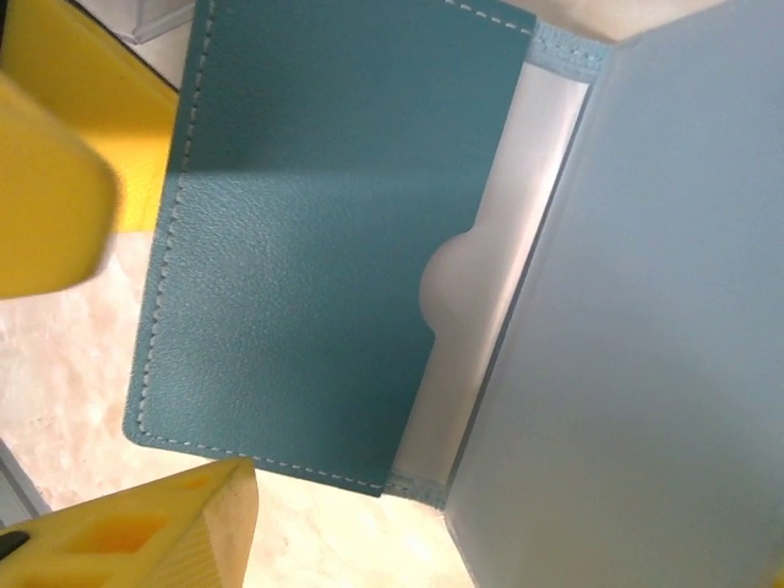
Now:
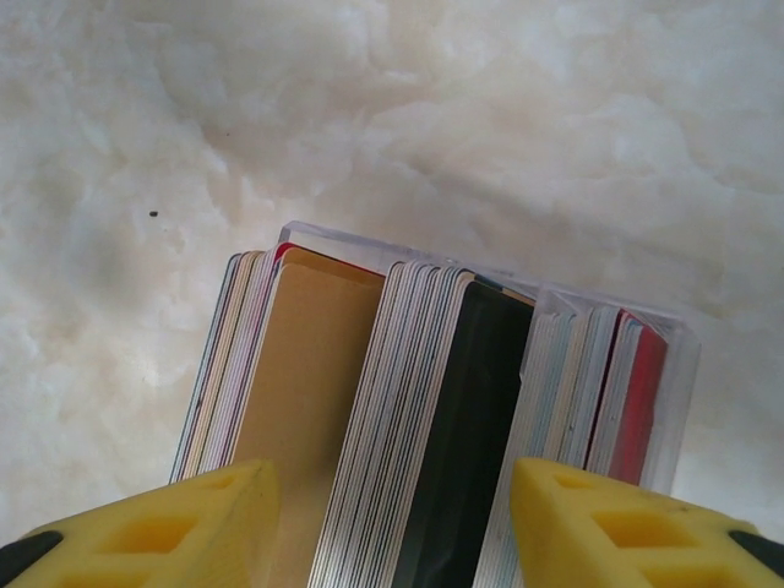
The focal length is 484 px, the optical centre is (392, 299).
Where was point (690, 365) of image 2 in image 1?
out of view
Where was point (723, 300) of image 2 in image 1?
out of view
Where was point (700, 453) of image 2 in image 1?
out of view
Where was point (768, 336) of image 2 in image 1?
out of view
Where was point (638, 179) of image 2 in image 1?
out of view
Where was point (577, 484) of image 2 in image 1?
on the gripper
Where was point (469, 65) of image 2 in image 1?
out of view
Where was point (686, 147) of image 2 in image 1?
out of view
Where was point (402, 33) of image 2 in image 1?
out of view
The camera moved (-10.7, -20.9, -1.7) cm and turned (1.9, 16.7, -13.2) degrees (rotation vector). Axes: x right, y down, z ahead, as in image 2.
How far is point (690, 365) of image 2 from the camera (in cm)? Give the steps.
Match in image 1: out of view, so can't triangulate
Depth by eye ≈ 15.2 cm
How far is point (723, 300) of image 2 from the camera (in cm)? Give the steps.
Match in image 1: out of view, so can't triangulate
Depth by eye ≈ 15.2 cm
